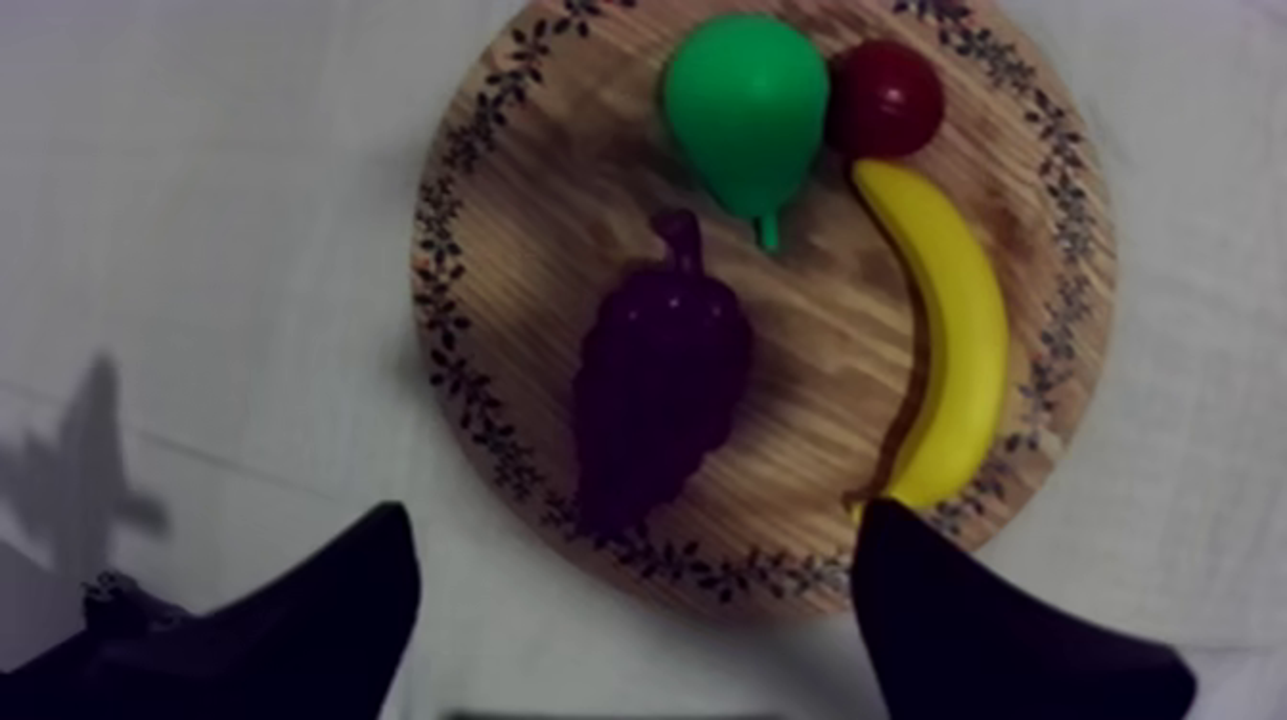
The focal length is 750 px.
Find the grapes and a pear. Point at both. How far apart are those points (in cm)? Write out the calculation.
Grapes: pixel (661, 393), depth ≈ 27.0 cm
Pear: pixel (744, 98), depth ≈ 24.8 cm
Difference across the image ≈ 10.7 cm
Depth difference = 27.0 - 24.8 = 2.2 cm
Distance = sqrt(difference across the image^2 + depth difference^2) = sqrt(10.7^2 + 2.2^2) = 10.9 cm
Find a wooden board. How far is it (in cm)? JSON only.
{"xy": [519, 180], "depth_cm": 30.8}
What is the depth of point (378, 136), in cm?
32.0
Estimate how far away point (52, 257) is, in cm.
35.5
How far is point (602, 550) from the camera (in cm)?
31.3
